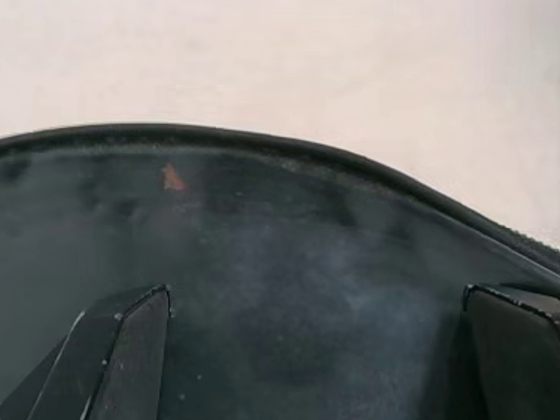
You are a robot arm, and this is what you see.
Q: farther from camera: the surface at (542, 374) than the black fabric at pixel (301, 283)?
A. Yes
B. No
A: B.
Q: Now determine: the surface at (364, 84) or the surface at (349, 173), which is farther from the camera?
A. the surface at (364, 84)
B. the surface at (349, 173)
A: A.
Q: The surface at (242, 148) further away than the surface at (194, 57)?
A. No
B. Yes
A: A.
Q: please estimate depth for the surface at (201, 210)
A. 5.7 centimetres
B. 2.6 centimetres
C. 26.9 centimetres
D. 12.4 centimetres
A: D.
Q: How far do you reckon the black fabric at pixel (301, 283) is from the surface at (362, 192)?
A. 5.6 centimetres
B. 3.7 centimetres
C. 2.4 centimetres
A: C.
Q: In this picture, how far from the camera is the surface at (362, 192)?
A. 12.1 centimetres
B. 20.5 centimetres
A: A.
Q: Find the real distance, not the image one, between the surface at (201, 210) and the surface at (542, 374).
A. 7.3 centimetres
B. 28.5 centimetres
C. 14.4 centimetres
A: A.
